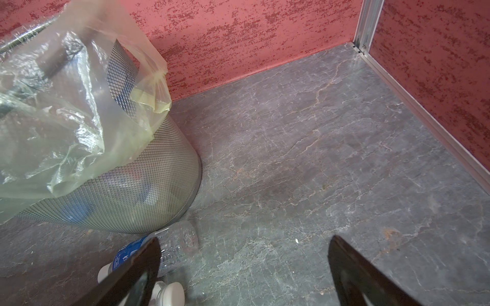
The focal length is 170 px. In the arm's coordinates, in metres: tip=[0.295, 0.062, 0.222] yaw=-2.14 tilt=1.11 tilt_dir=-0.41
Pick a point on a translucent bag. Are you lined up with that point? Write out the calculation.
Translucent bag: at (72, 133)
Where the gripper would land if lowered straight down: (282, 267)
Error right in the image ~ -0.131 m
Error up in the image ~ 0.078 m
Image right, in the arm's axes = (cos(yaw), sin(yaw)) = (cos(-2.14), sin(-2.14)) = (-0.539, -0.842)
Image up, in the arm's axes = (-sin(yaw), cos(yaw)) = (0.842, -0.539)
Move = error right * image right + error up * image up = -0.131 * (-0.539, -0.842) + 0.078 * (0.842, -0.539) = (0.136, 0.068) m
Target = tip + move = (0.295, 0.062) + (0.136, 0.068) = (0.431, 0.130) m
Distance to move = sqrt(0.136**2 + 0.068**2) = 0.152 m
Lined up (within 0.02 m)? 0.152 >= 0.02, so no
